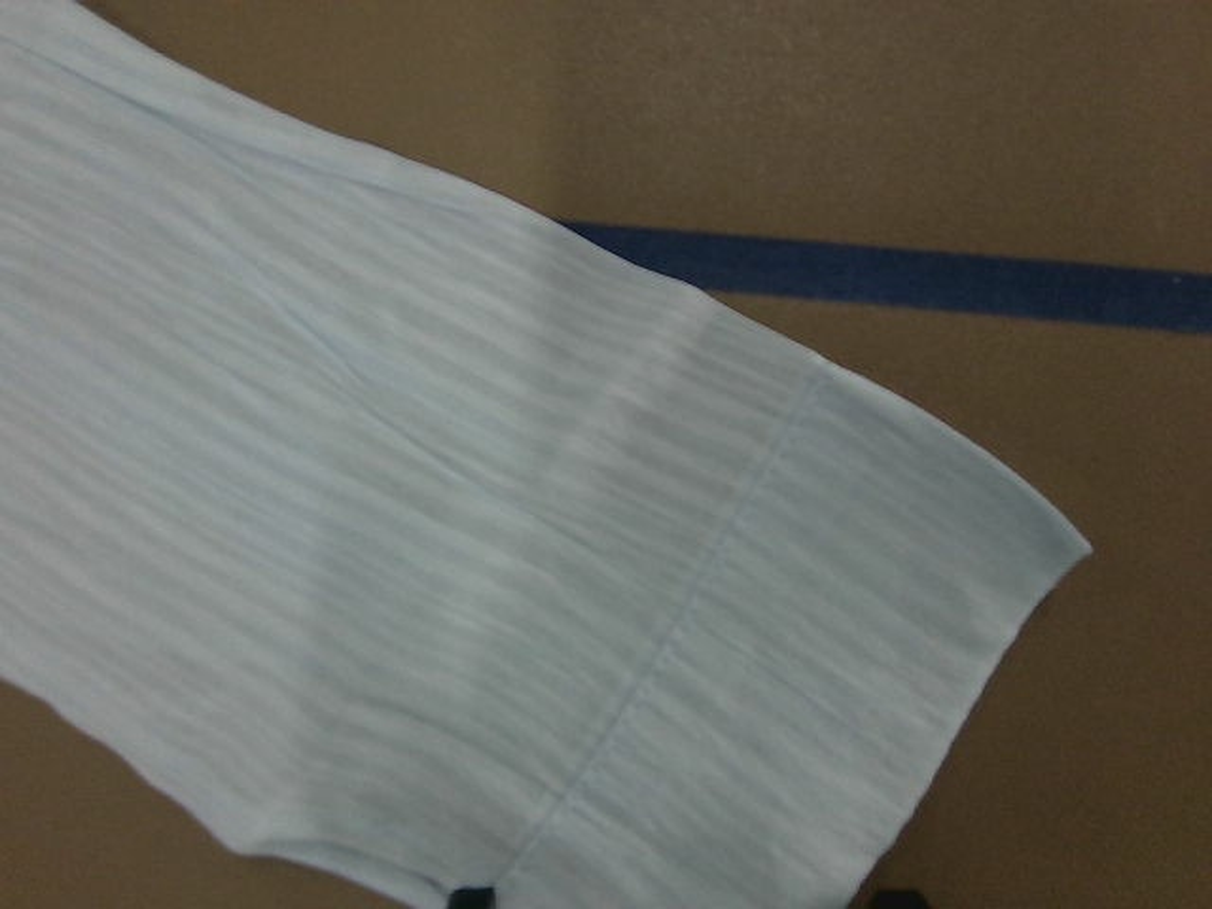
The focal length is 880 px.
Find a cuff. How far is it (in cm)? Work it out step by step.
Location: (815, 623)
Opposite edges: (673, 633), (924, 788)
Span in pixels = √((924 − 673)² + (788 − 633)²) = 295 px
Physical span ≈ 4.9 cm
Distance from the camera = focal length × physical span ÷ span in pixels = 880 × 4.9 ÷ 295 = 14.6 cm
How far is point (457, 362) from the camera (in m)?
0.155
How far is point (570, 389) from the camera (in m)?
0.152
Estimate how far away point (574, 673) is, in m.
0.151
